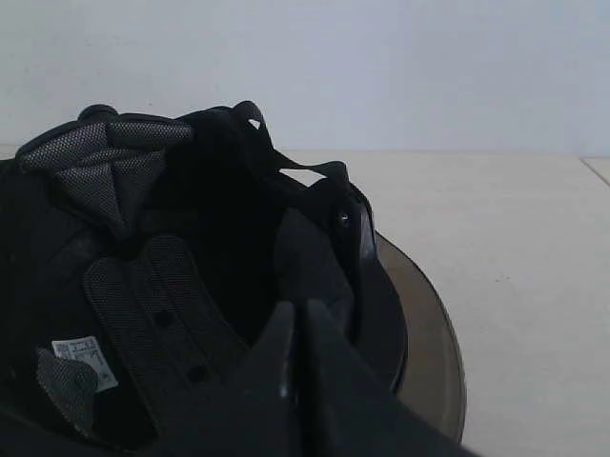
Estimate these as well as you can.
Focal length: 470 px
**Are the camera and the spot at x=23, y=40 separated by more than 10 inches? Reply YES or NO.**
YES

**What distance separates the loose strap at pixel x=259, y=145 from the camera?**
32.2 centimeters

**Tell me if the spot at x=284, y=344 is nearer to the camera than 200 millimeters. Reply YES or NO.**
YES

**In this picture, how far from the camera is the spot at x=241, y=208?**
34.5 centimeters

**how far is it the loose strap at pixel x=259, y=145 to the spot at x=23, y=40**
48.2 centimeters

